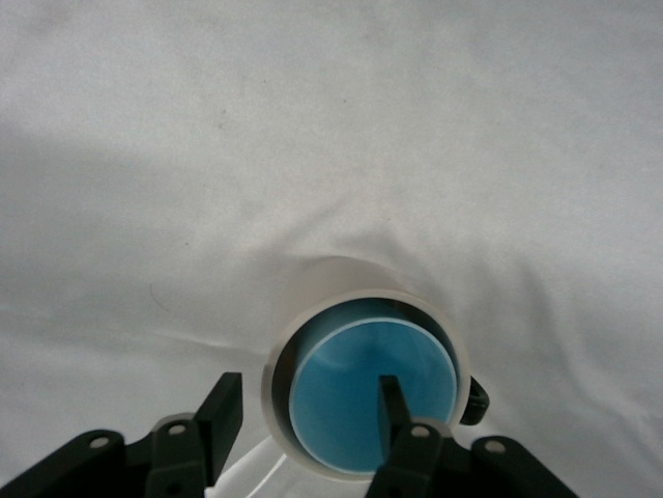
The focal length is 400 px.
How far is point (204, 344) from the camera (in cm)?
24.9
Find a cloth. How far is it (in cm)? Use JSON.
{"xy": [197, 147], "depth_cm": 22.6}
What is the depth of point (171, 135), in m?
0.223
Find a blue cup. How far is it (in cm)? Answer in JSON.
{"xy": [357, 341], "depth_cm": 22.7}
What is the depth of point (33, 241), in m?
0.225
